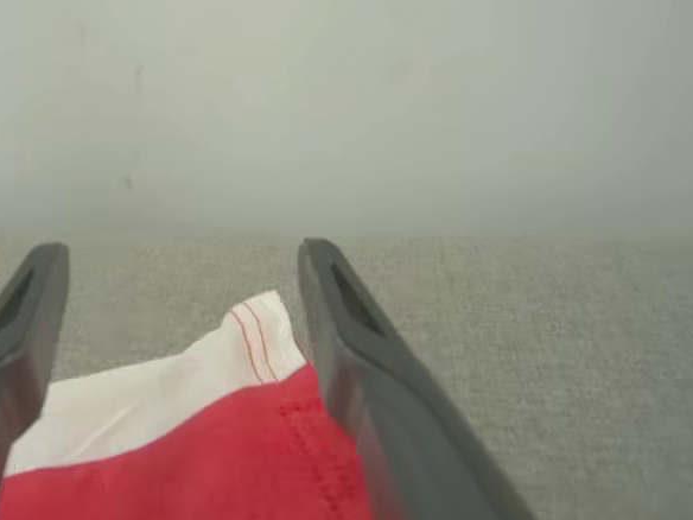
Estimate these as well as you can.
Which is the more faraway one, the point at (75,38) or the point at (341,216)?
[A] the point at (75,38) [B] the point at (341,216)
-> [B] the point at (341,216)
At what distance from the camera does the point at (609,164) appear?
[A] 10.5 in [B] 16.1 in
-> [B] 16.1 in
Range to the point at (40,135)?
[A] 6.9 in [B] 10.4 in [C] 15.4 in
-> [C] 15.4 in
